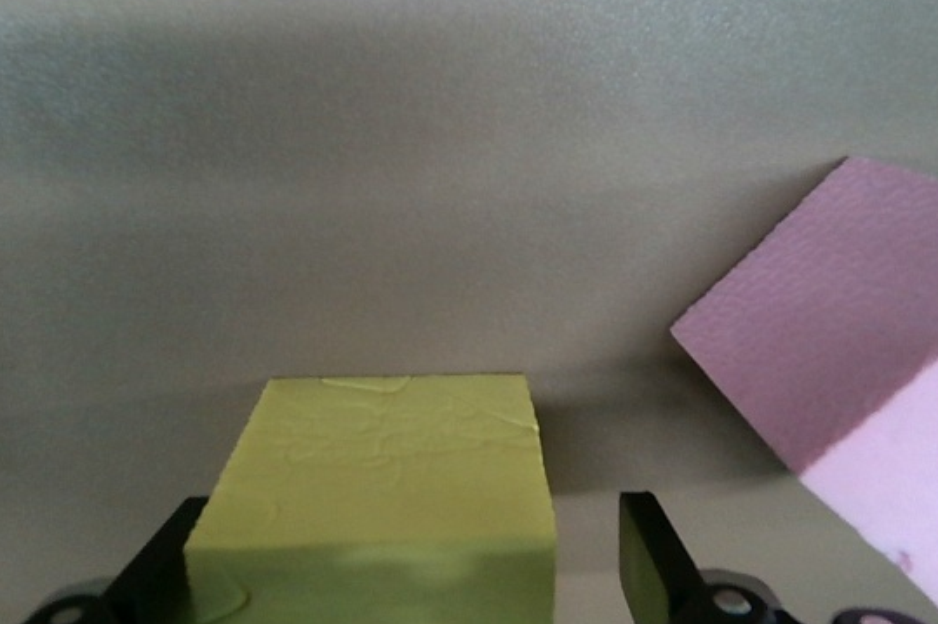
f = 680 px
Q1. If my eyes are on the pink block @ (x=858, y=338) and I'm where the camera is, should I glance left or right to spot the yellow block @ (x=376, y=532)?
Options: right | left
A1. left

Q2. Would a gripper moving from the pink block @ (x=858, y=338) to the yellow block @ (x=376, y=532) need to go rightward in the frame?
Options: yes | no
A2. no

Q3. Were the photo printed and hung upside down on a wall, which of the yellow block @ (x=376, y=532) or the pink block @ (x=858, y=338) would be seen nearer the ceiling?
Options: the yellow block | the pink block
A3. the yellow block

